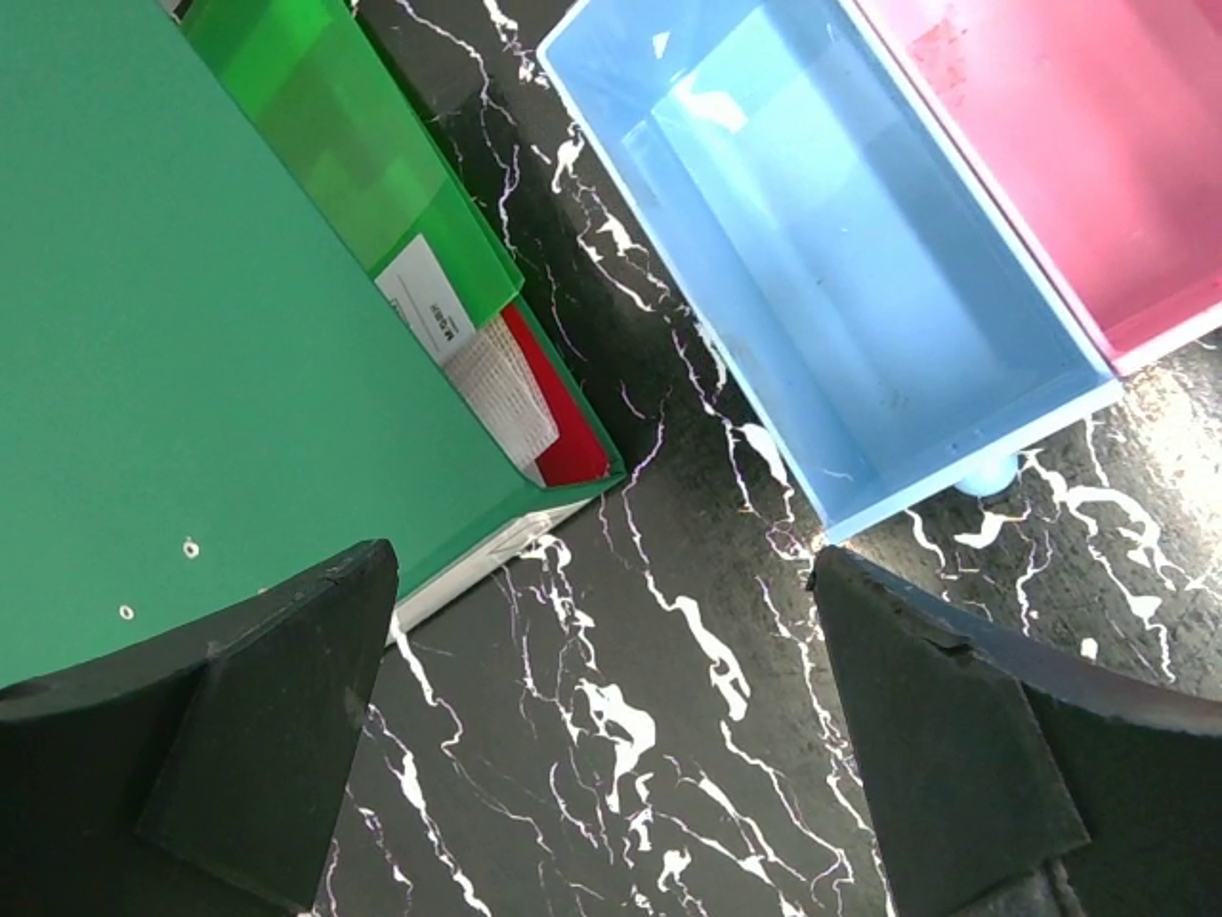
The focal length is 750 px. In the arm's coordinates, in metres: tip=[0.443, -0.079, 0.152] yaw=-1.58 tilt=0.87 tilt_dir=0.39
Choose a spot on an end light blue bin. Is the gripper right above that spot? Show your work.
End light blue bin: pixel (821, 247)
Spot straight below the gripper: (763, 490)
Offset right in the picture ≈ 0.019 m
Offset up in the picture ≈ 0.085 m
Picture right, in the arm's axes = (cos(yaw), sin(yaw)) = (cos(-1.58), sin(-1.58)) = (-0.009, -1.000)
Picture up, in the arm's axes = (-sin(yaw), cos(yaw)) = (1.000, -0.009)
Move = offset right × picture right + offset up × picture up = 0.019 × (-0.009, -1.000) + 0.085 × (1.000, -0.009) = (0.085, -0.020) m
Target = tip + move = (0.443, -0.079) + (0.085, -0.020) = (0.528, -0.099) m
Length of the move = √(0.085² + (-0.020)²) = 0.087 m
Lined up (within 0.02 m)? 0.087 ≥ 0.02, so no
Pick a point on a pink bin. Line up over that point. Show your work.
Pink bin: pixel (1089, 155)
Spot straight below the gripper: (763, 490)
Offset right in the picture ≈ 0.097 m
Offset up in the picture ≈ 0.107 m
Picture right, in the arm's axes = (cos(yaw), sin(yaw)) = (cos(-1.58), sin(-1.58)) = (-0.009, -1.000)
Picture up, in the arm's axes = (-sin(yaw), cos(yaw)) = (1.000, -0.009)
Move = offset right × picture right + offset up × picture up = 0.097 × (-0.009, -1.000) + 0.107 × (1.000, -0.009) = (0.106, -0.098) m
Target = tip + move = (0.443, -0.079) + (0.106, -0.098) = (0.549, -0.177) m
Length of the move = √(0.106² + (-0.098)²) = 0.144 m
Lined up before the move (within 0.02 m)? 0.144 ≥ 0.02, so no
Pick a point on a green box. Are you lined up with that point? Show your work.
Green box: pixel (172, 325)
Spot straight below the gripper: (763, 490)
Offset right in the picture ≈ -0.177 m
Offset up in the picture ≈ 0.055 m
Picture right, in the arm's axes = (cos(yaw), sin(yaw)) = (cos(-1.58), sin(-1.58)) = (-0.009, -1.000)
Picture up, in the arm's axes = (-sin(yaw), cos(yaw)) = (1.000, -0.009)
Move = offset right × picture right + offset up × picture up = -0.177 × (-0.009, -1.000) + 0.055 × (1.000, -0.009) = (0.057, 0.177) m
Target = tip + move = (0.443, -0.079) + (0.057, 0.177) = (0.500, 0.098) m
Length of the move = √(0.057² + 0.177²) = 0.186 m
Lined up (within 0.02 m)? 0.186 ≥ 0.02, so no
